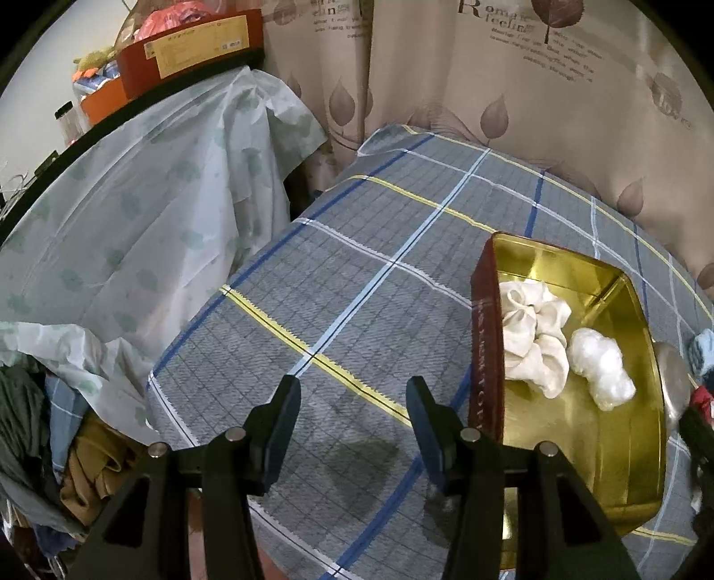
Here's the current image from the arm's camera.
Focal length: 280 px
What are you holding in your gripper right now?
Nothing, the jaws are empty
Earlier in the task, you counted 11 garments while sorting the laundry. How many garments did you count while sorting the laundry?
You told me I counted 11 garments while sorting the laundry.
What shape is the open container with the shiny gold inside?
Rectangular with rounded corners
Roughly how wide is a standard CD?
A standard CD is about 12 centimetres across.
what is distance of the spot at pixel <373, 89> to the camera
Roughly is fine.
Roughly 0.35m.
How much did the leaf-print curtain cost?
I can't tell its price
